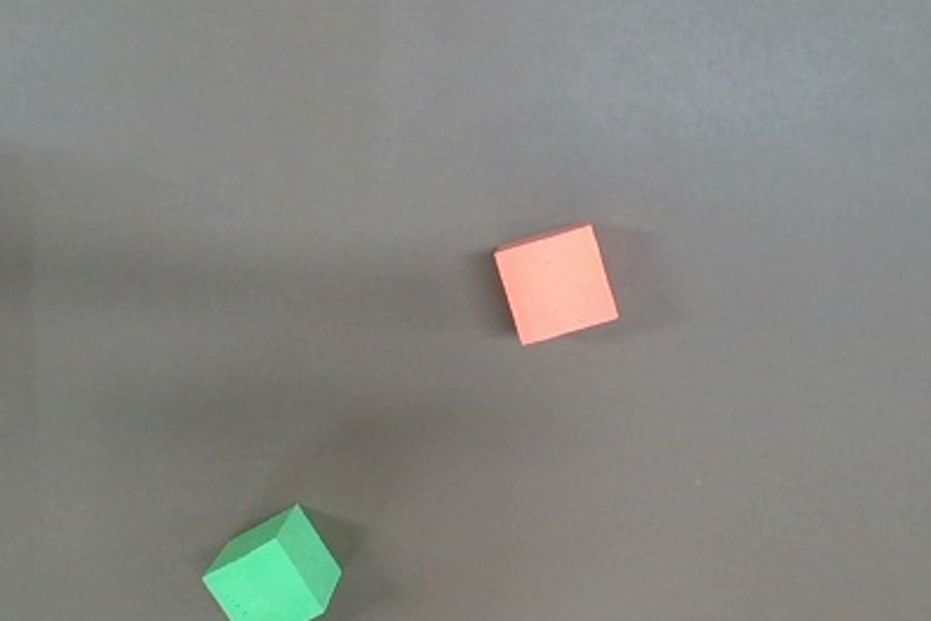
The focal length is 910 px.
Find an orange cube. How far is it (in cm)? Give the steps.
Pixel: (551, 271)
Edges: (541, 234), (570, 333)
Apparent size = √((570 - 541)² + (333 - 234)²) = 103 px
Physical size ≈ 6.3 cm
Distance = focal length × physical size / apparent size = 910 × 6.3 / 103 = 55.7 cm
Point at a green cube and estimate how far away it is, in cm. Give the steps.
Pixel: (276, 577)
Edges: (225, 610), (323, 546)
Apparent size = √((323 - 225)² + (610 - 546)²) = 117 px
Physical size ≈ 7.6 cm
Distance = focal length × physical size / apparent size = 910 × 7.6 / 117 = 59.1 cm
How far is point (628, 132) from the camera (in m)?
0.59
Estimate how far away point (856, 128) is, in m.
0.59
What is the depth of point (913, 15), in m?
0.57
